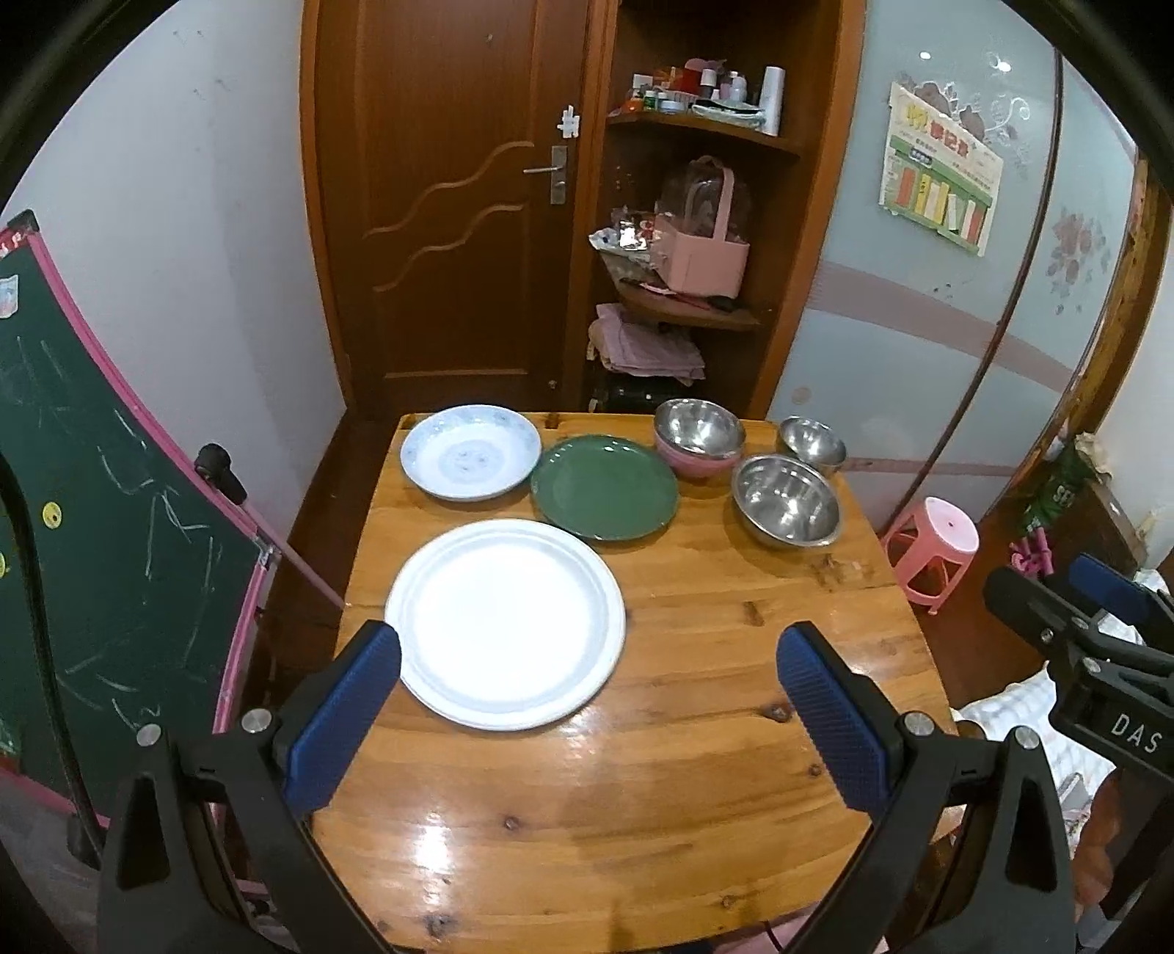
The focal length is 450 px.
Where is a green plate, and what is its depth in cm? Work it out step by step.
Location: (604, 486)
Endpoints: (530, 489), (678, 489)
Size in the image = 678 - 530 = 148 px
Physical size ≈ 17.9 cm
Depth = focal length · physical size / size in the image = 450 · 17.9 / 148 = 54.4 cm
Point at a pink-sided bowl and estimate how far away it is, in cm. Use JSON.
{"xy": [699, 435], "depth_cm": 59.4}
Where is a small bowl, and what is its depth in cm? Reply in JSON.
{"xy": [811, 442], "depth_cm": 60.7}
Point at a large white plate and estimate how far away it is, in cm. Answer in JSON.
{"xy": [505, 622], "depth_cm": 42.6}
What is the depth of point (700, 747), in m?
0.351
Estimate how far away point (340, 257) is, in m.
1.187
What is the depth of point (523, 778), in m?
0.324
